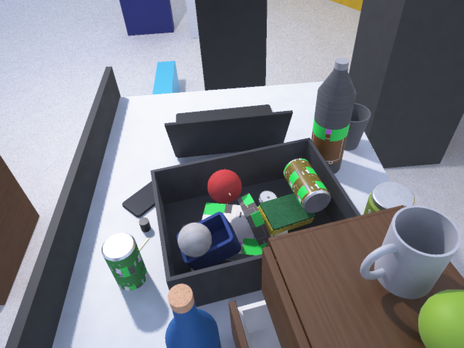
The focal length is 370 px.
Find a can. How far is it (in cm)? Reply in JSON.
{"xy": [307, 185], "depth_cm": 79.6}
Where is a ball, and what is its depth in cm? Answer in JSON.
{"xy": [194, 239], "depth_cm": 69.4}
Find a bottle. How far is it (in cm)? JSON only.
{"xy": [333, 114], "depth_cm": 86.0}
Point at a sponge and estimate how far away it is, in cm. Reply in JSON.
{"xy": [284, 214], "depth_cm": 82.7}
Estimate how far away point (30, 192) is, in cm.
214.1
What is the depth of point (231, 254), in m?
0.767
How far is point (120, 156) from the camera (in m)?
1.094
